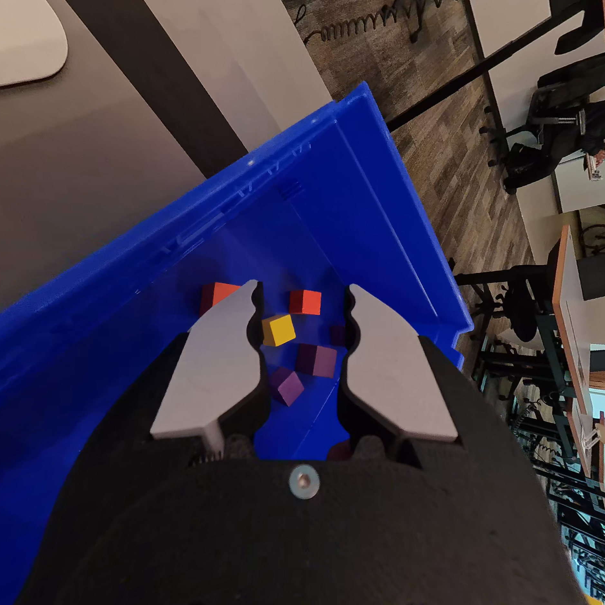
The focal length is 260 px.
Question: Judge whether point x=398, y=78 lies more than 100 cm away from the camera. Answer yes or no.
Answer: Yes

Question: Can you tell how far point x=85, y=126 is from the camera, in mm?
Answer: 152

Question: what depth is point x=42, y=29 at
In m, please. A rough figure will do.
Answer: 0.14

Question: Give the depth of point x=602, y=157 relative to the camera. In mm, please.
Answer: 2654

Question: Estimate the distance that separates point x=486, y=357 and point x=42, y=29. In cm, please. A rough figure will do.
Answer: 317

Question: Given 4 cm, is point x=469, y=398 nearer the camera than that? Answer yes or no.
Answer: No

